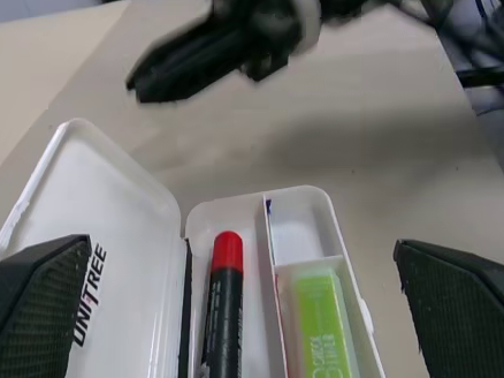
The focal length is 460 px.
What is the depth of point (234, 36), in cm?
26.7
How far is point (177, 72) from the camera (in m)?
0.271
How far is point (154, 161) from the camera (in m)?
0.373
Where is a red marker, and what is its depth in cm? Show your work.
Location: (220, 372)
Edges: (203, 349), (241, 350)
Span in pixels = √((241 − 203)² + (350 − 349)²) = 38 px
True span ≈ 1.7 cm
Distance from the camera = focal length × true span ÷ span in pixels = 460 × 1.7 ÷ 38 = 20.6 cm
